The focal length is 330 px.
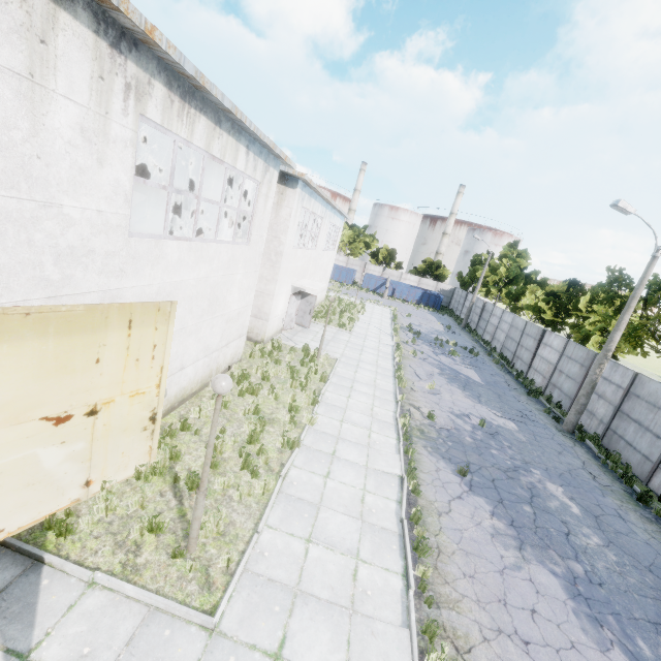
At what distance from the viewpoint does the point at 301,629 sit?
5180 mm

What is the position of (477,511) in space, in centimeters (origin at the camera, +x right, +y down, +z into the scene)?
(394, 485, 885)

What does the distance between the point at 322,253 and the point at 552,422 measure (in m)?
17.6

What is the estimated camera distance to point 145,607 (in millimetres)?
4930

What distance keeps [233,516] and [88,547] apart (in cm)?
243

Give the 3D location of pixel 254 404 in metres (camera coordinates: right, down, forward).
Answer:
(-2.55, 2.48, 11.12)

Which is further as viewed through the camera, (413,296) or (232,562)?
(413,296)

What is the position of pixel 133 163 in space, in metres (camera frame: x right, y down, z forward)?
(-3.43, -2.91, 5.76)

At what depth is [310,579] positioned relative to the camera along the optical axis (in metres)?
5.96

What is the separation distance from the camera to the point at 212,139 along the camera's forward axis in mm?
7715

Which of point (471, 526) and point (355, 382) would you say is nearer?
point (471, 526)

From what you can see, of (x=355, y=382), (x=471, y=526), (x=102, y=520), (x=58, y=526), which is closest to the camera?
(x=58, y=526)

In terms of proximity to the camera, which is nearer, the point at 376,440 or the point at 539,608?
the point at 539,608

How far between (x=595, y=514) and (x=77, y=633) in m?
12.9

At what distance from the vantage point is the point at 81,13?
14.0 feet

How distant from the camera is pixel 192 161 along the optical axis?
40.6 ft

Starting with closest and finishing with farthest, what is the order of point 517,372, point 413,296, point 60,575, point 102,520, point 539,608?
1. point 60,575
2. point 102,520
3. point 539,608
4. point 517,372
5. point 413,296

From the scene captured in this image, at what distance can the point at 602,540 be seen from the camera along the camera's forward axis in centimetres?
903

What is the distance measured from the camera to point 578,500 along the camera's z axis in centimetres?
1061

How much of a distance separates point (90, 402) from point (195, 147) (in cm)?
565

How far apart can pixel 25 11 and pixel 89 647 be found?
7.80m

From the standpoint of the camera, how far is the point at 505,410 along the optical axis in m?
16.5

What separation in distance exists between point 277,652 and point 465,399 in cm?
1411
